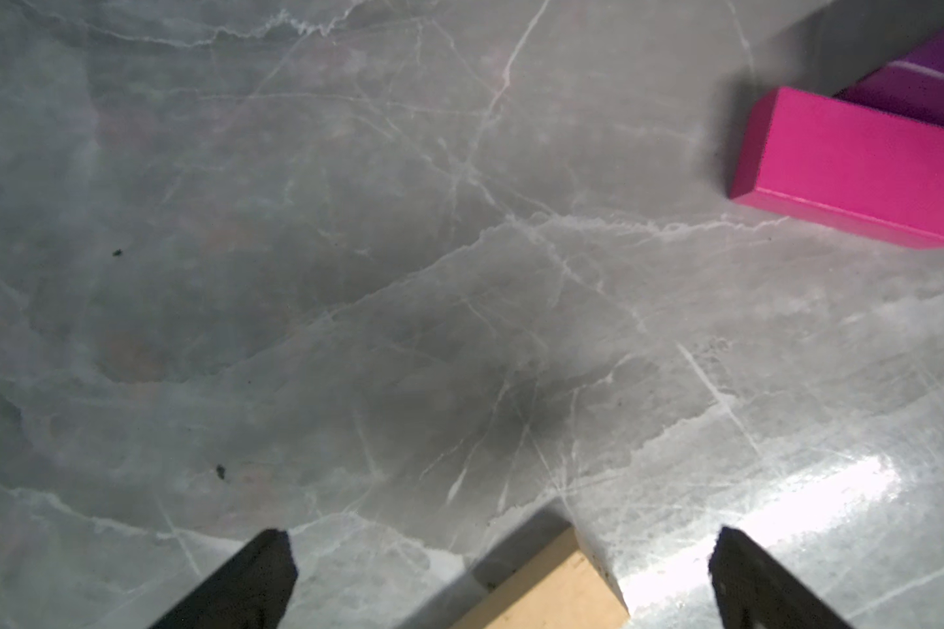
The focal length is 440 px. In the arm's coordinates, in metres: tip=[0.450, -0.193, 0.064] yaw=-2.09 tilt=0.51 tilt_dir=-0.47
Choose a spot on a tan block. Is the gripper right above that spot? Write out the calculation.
Tan block: at (553, 612)
Spot straight below the gripper: (519, 475)
Error right in the picture ≈ 0.010 m
Error up in the picture ≈ -0.034 m
Picture right, in the arm's axes = (cos(yaw), sin(yaw)) = (cos(-2.09), sin(-2.09)) = (-0.496, -0.868)
Picture up, in the arm's axes = (-sin(yaw), cos(yaw)) = (0.868, -0.496)
Move = error right * picture right + error up * picture up = 0.010 * (-0.496, -0.868) + (-0.034) * (0.868, -0.496) = (-0.034, 0.008) m
Target = tip + move = (0.450, -0.193) + (-0.034, 0.008) = (0.416, -0.185) m
Length of the move = sqrt((-0.034)^2 + 0.008^2) = 0.035 m
Lined up (within 0.02 m)? 0.035 >= 0.02, so no
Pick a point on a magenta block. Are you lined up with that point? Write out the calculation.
Magenta block: at (863, 171)
Spot straight below the gripper: (519, 475)
Error right in the picture ≈ 0.098 m
Error up in the picture ≈ 0.086 m
Picture right, in the arm's axes = (cos(yaw), sin(yaw)) = (cos(-2.09), sin(-2.09)) = (-0.496, -0.868)
Picture up, in the arm's axes = (-sin(yaw), cos(yaw)) = (0.868, -0.496)
Move = error right * picture right + error up * picture up = 0.098 * (-0.496, -0.868) + 0.086 * (0.868, -0.496) = (0.026, -0.128) m
Target = tip + move = (0.450, -0.193) + (0.026, -0.128) = (0.476, -0.321) m
Length of the move = sqrt(0.026^2 + (-0.128)^2) = 0.131 m
Lined up (within 0.02 m)? 0.131 >= 0.02, so no
